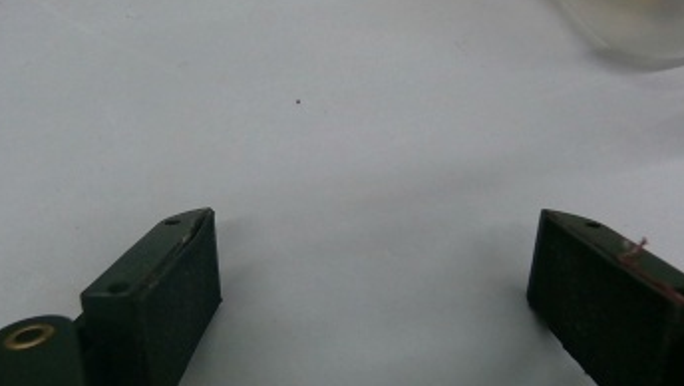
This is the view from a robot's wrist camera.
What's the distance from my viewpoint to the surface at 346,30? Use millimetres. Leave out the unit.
154
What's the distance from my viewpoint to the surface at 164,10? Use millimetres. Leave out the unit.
159
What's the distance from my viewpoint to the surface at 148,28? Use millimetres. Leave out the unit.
154
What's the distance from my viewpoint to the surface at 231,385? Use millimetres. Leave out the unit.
95
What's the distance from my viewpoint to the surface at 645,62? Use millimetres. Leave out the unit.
147
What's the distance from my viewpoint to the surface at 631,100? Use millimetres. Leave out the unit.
139
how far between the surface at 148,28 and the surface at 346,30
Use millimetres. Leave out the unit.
71
